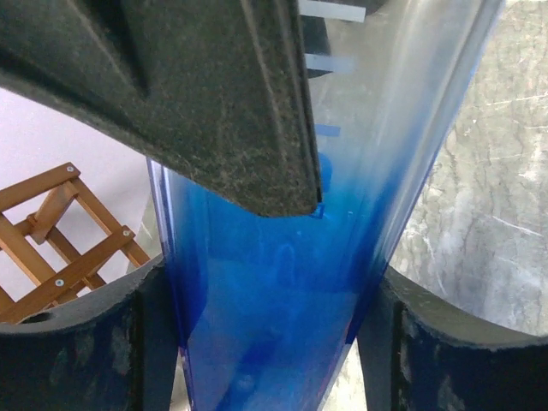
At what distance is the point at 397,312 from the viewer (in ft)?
0.28

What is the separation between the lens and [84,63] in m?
0.05

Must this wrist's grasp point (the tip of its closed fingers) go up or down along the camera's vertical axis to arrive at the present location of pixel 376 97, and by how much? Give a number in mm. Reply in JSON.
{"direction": "up", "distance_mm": 40}

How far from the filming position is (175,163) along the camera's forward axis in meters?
0.07

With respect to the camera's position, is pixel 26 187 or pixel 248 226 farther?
pixel 26 187

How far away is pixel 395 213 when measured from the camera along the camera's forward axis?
0.301 ft

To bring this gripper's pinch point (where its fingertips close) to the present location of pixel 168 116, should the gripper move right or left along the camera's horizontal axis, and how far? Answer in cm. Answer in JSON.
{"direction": "left", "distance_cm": 1.7}

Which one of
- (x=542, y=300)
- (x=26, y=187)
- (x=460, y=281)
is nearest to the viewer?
(x=542, y=300)

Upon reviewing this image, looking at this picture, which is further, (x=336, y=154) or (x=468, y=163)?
(x=468, y=163)

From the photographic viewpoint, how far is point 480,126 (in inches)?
10.49

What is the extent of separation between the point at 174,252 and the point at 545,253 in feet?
0.74

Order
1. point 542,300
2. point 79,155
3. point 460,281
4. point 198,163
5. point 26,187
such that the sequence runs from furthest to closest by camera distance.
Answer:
point 79,155 > point 26,187 > point 460,281 > point 542,300 > point 198,163

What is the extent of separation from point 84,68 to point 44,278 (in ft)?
1.31

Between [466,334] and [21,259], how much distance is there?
0.44m

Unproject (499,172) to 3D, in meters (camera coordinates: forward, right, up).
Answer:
(0.248, 0.157, 0.023)

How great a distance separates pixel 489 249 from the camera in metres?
0.24

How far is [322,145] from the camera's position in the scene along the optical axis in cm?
7.6

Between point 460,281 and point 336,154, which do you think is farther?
point 460,281

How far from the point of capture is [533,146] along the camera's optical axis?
0.778 feet

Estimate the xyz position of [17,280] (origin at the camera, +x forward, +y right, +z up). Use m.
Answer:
(0.556, -0.379, -0.111)

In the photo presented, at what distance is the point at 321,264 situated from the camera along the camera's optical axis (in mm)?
94

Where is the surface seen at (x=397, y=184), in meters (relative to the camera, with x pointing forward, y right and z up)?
(0.086, 0.029, 0.005)

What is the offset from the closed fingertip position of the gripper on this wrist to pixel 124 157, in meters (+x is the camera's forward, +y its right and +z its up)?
(0.487, -0.253, 0.100)

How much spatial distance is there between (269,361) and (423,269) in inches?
7.62

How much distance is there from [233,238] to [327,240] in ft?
0.07

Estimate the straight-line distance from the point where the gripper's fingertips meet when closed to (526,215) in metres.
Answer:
0.18
